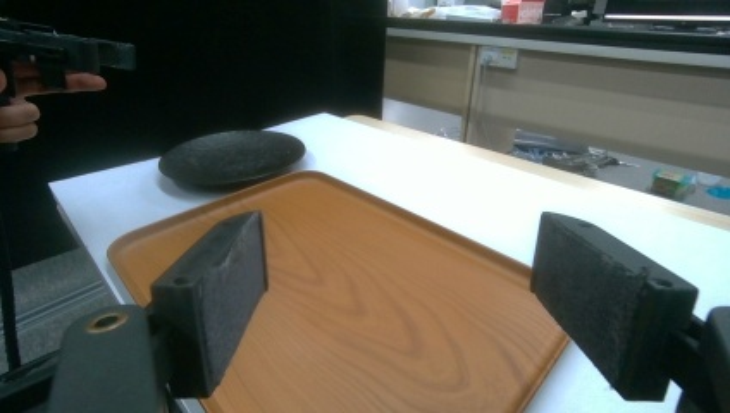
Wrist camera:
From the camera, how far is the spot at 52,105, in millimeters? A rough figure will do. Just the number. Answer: 791
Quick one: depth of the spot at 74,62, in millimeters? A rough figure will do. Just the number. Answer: 298
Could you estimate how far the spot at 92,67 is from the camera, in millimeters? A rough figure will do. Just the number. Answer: 304
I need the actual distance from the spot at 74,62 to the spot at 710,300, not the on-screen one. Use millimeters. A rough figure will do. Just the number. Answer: 579
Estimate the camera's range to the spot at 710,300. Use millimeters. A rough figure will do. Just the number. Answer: 334
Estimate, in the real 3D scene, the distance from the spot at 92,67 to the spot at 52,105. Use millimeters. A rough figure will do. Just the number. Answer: 665
